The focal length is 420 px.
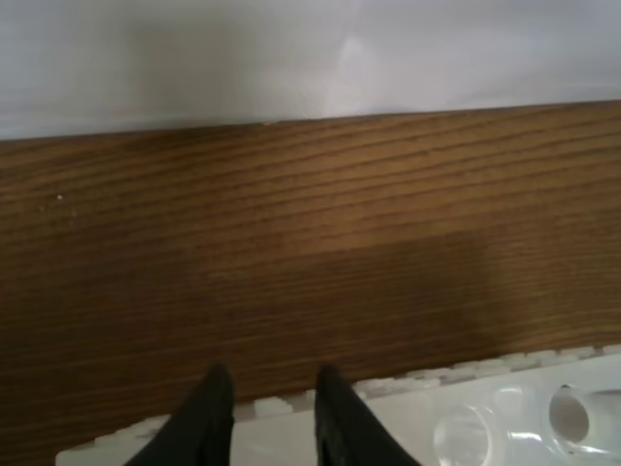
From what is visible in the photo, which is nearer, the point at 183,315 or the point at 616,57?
the point at 183,315

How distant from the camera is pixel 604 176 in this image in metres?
0.263

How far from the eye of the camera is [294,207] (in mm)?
225

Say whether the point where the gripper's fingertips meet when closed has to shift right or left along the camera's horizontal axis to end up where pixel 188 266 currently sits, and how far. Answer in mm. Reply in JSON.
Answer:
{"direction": "left", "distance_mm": 52}

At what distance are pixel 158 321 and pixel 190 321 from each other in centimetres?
1.5

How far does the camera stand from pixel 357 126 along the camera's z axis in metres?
0.249

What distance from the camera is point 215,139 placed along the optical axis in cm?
23.1

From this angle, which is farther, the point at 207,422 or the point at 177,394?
the point at 177,394

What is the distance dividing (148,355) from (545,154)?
249mm

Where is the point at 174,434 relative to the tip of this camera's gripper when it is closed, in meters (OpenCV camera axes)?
(-0.013, -0.004, -0.031)

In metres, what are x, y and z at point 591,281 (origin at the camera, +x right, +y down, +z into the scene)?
(0.150, 0.026, 0.238)

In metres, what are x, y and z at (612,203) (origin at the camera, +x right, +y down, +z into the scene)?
(0.173, -0.017, 0.257)

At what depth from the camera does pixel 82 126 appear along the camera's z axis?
219 millimetres

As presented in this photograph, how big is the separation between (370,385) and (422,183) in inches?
4.47

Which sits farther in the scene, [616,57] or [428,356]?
[616,57]

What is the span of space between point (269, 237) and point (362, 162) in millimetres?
70

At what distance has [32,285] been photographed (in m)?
0.191

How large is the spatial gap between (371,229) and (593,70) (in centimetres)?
16.2

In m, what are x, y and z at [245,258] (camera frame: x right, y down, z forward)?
(-0.034, 0.013, 0.211)

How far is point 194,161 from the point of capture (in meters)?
0.225

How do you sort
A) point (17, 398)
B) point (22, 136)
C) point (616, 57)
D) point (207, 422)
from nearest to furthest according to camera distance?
point (207, 422) → point (17, 398) → point (22, 136) → point (616, 57)

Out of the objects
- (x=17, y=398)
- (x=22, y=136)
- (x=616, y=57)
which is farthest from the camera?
(x=616, y=57)

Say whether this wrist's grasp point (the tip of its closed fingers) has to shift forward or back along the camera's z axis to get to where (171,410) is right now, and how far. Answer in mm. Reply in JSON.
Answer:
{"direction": "forward", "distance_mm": 87}

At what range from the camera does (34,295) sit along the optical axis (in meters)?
0.190

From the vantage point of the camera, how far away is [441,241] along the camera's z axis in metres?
0.232

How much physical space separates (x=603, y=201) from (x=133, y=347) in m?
0.269

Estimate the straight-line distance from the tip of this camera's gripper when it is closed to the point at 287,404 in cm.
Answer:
10.4
